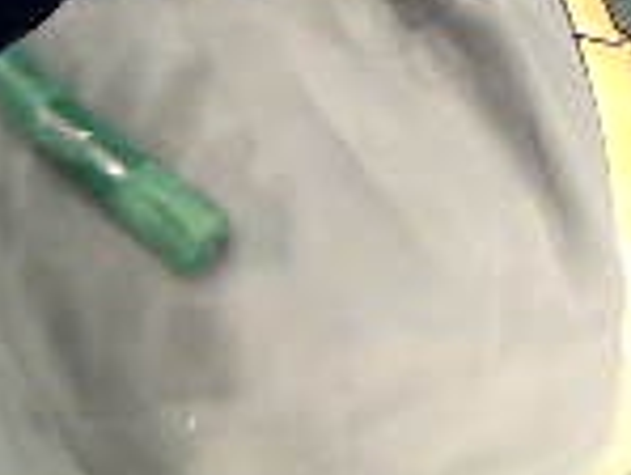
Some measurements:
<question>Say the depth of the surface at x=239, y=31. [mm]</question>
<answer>Approximately 147 millimetres.</answer>
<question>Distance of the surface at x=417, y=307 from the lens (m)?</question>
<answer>About 0.153 metres from the camera.</answer>
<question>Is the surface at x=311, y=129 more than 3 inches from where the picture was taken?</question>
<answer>yes</answer>
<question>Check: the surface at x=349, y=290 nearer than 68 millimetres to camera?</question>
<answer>no</answer>
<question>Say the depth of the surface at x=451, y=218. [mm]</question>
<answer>I'd say 161 millimetres.</answer>
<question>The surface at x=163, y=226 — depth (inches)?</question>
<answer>Approximately 4.9 inches.</answer>
